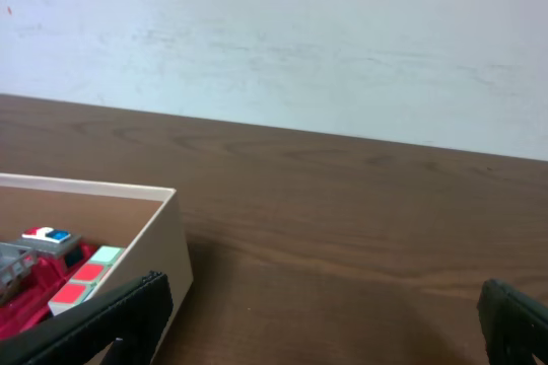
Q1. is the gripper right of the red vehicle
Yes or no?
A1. Yes

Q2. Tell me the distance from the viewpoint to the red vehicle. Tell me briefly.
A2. Close to 23.3 centimetres.

